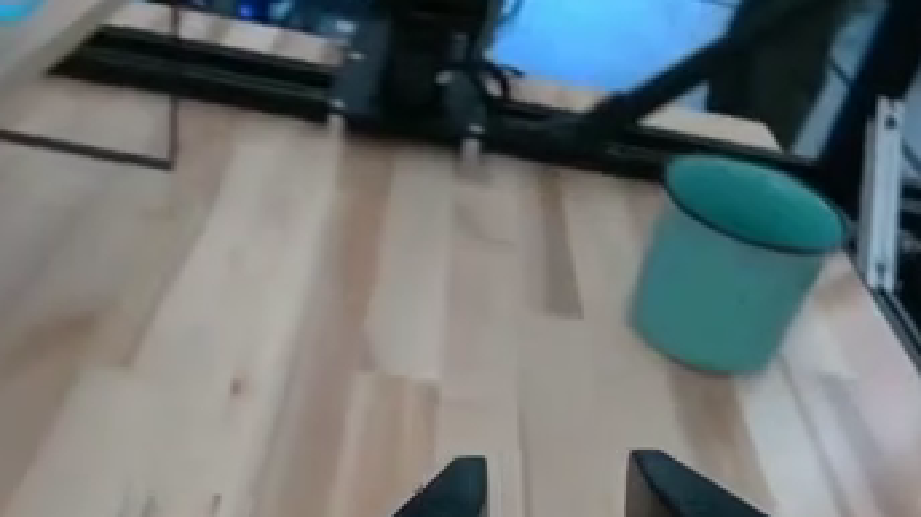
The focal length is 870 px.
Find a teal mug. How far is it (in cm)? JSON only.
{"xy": [742, 306], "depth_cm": 48.9}
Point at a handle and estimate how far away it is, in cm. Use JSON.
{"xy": [4, 12], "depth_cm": 32.1}
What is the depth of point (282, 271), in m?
0.520
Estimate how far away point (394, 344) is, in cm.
48.8
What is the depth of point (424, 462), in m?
0.419
